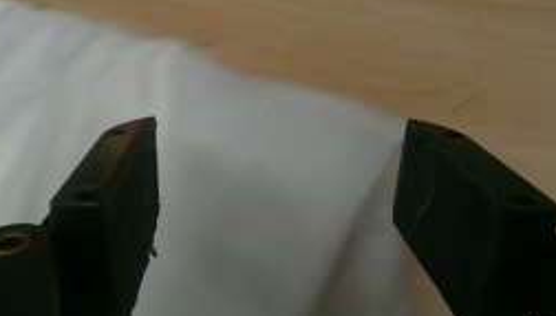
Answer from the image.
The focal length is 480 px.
Pixel 279,160 has a depth from the camera of 17.5 cm.
Of pixel 446,171 and pixel 265,264, the one with the larger depth is pixel 265,264.
The vector from pixel 446,171 to pixel 517,102 has a length of 10.8 cm.
Taking depth into account, pixel 444,129 and pixel 279,160 are 8.3 cm apart.
